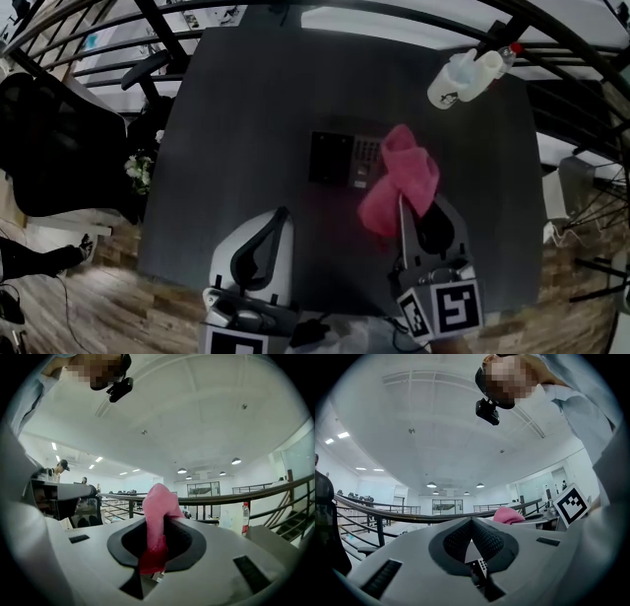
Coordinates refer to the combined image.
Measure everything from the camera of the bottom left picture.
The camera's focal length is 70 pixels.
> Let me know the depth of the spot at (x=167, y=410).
1.93 metres
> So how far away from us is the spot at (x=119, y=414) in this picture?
1.91 metres
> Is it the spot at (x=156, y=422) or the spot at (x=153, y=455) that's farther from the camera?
the spot at (x=153, y=455)
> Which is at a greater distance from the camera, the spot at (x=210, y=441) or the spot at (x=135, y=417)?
the spot at (x=210, y=441)
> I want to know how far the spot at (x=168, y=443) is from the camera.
3.59 metres
